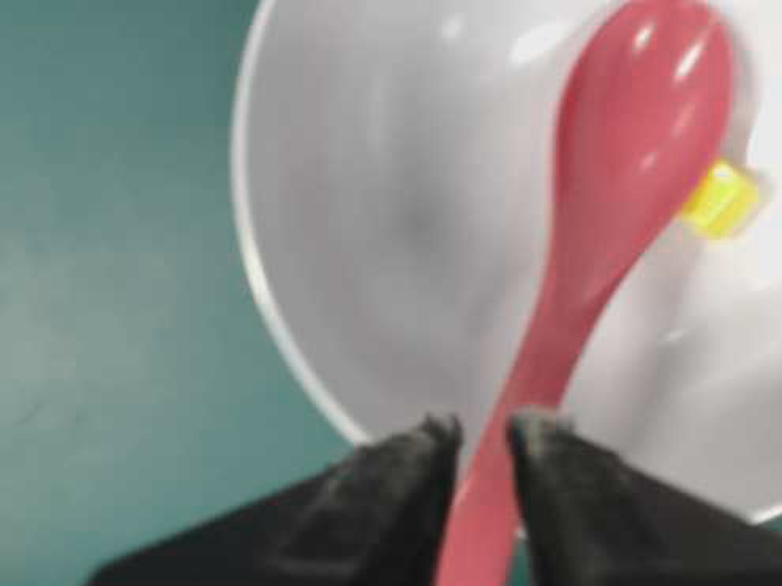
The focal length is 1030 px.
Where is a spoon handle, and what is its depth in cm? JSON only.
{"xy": [482, 539], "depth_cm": 20.8}
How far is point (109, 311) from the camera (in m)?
0.284
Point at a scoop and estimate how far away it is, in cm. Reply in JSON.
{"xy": [648, 95], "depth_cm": 24.1}
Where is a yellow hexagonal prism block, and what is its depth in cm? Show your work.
Location: (722, 199)
Endpoints: (701, 234), (745, 169)
Size in the image = sqrt((745 - 701)^2 + (234 - 169)^2) = 78 px
Real size ≈ 1.9 cm
Distance = focal length * real size / size in the image = 1030 * 1.9 / 78 = 25.1 cm
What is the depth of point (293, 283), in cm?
21.8
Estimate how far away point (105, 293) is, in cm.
28.4
